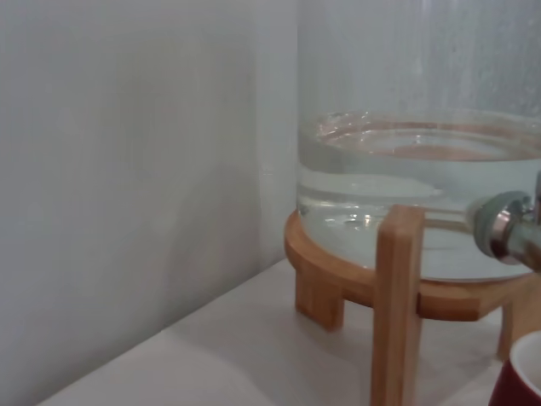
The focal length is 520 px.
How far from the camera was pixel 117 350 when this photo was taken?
37.0cm

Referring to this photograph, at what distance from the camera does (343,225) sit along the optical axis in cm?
27.1

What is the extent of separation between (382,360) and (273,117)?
267 millimetres

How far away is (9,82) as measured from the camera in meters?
0.267

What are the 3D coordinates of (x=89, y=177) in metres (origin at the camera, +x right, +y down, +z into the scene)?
(-0.111, -0.015, 0.318)

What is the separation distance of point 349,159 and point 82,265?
0.607ft

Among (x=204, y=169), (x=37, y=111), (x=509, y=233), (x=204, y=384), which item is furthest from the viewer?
(x=204, y=169)

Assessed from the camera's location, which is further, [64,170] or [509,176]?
[64,170]

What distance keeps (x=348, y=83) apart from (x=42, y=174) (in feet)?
0.589

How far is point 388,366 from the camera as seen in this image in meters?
0.226

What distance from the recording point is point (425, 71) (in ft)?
0.874

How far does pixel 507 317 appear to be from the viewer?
0.345 m

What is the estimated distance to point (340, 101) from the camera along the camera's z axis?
0.296 meters

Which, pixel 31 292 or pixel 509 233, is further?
pixel 31 292

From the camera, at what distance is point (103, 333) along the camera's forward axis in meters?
0.357

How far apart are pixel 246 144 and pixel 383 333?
0.239m

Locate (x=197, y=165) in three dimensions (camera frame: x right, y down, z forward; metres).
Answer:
(-0.055, -0.028, 0.389)

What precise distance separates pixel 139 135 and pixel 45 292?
11.3 cm

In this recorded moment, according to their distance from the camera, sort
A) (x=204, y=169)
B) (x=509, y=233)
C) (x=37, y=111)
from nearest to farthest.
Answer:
1. (x=509, y=233)
2. (x=37, y=111)
3. (x=204, y=169)

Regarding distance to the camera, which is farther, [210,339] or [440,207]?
[210,339]

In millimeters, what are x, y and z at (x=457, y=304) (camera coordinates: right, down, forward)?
(84, 46, 235)

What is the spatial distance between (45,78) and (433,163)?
0.676ft

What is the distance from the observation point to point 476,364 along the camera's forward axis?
1.151ft
